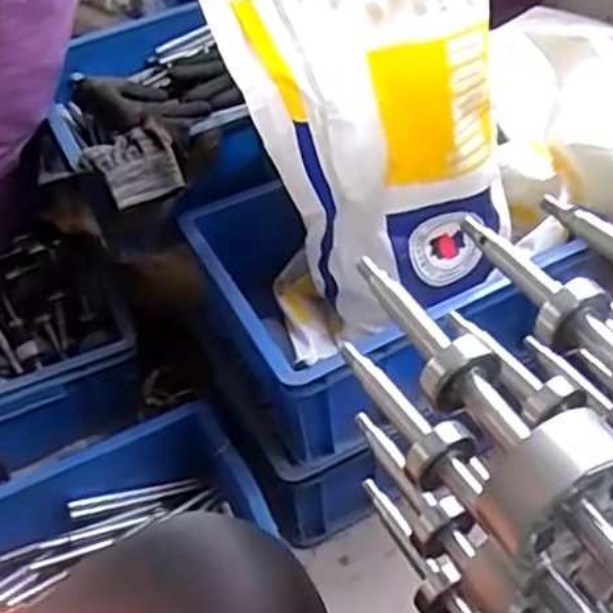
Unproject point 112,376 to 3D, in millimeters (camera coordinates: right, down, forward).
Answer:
(-223, 80, 989)

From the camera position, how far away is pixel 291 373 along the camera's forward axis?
751 mm

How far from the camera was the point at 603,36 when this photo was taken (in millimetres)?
945

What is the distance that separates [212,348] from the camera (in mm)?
991

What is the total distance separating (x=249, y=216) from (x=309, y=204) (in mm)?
107

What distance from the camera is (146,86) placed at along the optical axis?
100.8 centimetres

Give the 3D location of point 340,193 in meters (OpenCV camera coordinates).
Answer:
(0.035, -0.115, 0.826)

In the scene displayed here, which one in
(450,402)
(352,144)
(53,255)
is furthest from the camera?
(53,255)

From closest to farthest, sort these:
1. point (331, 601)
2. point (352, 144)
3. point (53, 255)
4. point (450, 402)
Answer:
1. point (450, 402)
2. point (352, 144)
3. point (331, 601)
4. point (53, 255)

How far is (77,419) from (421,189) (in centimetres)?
49.4

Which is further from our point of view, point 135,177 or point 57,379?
point 57,379

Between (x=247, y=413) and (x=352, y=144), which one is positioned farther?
(x=247, y=413)

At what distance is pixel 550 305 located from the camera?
0.308m

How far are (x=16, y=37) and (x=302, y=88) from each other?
0.860 ft

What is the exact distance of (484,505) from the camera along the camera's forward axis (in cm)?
26.2

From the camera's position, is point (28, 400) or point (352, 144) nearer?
point (352, 144)

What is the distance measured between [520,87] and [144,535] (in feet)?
2.250

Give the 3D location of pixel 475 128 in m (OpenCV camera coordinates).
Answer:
(0.158, -0.167, 0.748)

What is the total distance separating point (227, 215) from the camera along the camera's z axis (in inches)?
37.39

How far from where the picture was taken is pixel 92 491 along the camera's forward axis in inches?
35.05

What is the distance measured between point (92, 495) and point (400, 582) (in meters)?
0.336

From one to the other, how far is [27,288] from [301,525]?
50.1cm

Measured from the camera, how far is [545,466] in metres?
0.247
